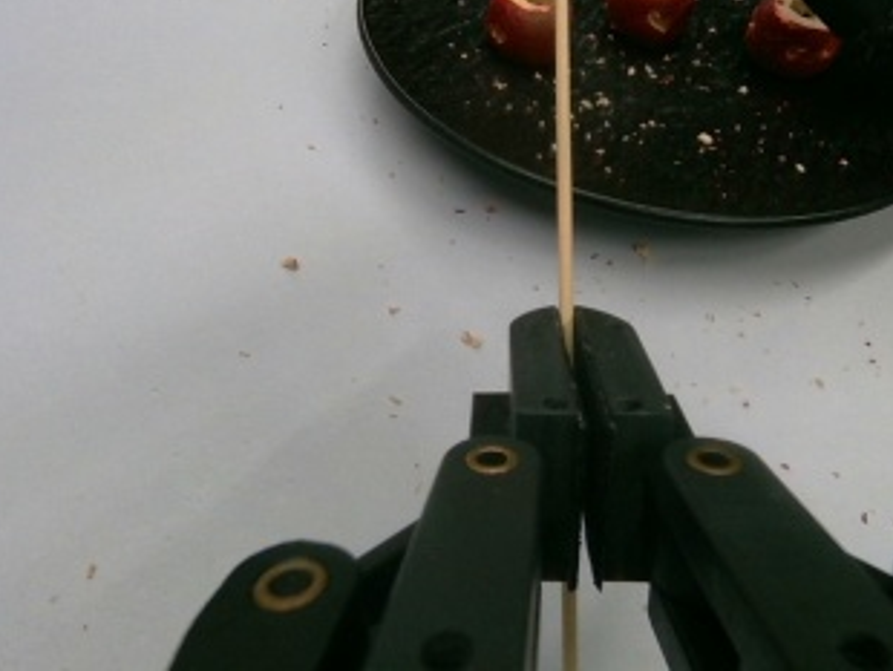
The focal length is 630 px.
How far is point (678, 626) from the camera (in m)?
0.07
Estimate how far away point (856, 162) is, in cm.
18.2
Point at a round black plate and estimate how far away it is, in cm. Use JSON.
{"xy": [825, 145], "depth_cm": 19.1}
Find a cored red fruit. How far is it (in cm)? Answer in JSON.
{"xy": [646, 27], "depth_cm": 21.5}
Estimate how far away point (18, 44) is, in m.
0.22
